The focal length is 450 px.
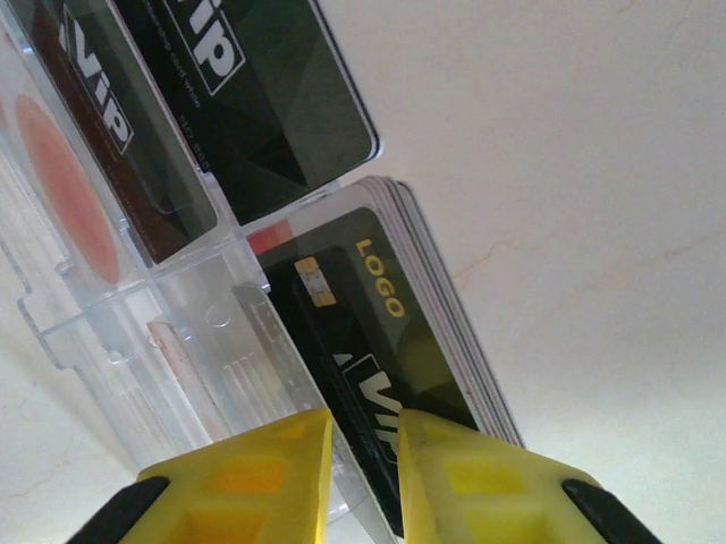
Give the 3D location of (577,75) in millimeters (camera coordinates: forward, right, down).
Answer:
(206, 101, -92)

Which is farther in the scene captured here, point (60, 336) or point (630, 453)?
point (630, 453)

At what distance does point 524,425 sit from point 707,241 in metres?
0.136

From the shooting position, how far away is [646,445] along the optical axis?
0.753 ft

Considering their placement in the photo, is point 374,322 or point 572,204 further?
point 572,204

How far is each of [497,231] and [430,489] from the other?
15.6 cm

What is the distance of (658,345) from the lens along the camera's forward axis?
22.7cm

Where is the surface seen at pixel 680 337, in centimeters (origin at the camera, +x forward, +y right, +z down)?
(23.0, 16.6, 3.4)

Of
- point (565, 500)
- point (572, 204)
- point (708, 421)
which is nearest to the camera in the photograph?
point (565, 500)

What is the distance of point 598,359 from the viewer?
220 mm

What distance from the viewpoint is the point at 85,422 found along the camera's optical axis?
6.77 inches

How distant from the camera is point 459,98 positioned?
0.638 feet

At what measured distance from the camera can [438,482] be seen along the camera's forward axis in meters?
0.066

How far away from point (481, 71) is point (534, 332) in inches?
4.80

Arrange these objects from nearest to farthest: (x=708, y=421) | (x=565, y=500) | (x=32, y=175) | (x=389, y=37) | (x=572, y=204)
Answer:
(x=565, y=500)
(x=32, y=175)
(x=389, y=37)
(x=572, y=204)
(x=708, y=421)

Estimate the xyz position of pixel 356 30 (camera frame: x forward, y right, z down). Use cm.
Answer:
(18.3, -0.2, -10.0)

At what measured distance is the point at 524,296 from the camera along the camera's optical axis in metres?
0.209

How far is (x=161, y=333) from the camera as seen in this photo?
0.544ft

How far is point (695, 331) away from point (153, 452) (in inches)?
10.56

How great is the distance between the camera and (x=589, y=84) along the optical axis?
207 mm

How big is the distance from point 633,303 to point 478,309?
8.5 cm

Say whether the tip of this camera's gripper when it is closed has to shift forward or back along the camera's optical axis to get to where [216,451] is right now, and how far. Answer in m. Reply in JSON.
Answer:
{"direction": "back", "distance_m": 0.022}

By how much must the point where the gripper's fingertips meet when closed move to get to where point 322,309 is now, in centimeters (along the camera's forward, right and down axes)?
(0.7, -1.0, -2.5)

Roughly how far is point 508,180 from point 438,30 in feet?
0.237

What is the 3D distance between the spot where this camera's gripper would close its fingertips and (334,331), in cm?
2.3

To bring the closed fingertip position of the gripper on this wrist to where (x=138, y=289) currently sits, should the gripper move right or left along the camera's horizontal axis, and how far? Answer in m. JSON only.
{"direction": "left", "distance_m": 0.083}

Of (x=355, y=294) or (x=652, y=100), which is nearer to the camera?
(x=355, y=294)
